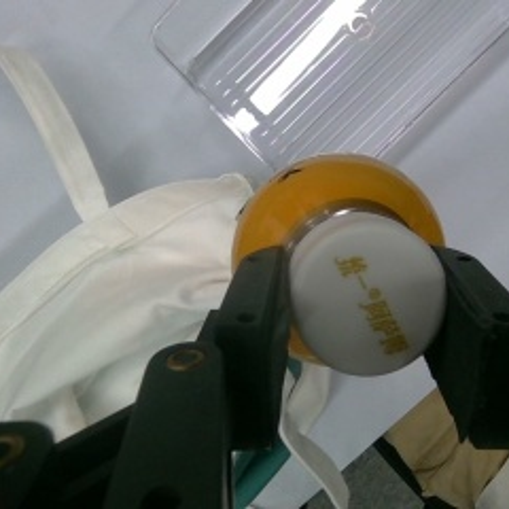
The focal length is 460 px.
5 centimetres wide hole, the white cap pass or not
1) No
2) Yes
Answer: 2)
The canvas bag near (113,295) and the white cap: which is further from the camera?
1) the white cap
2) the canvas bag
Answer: 2)
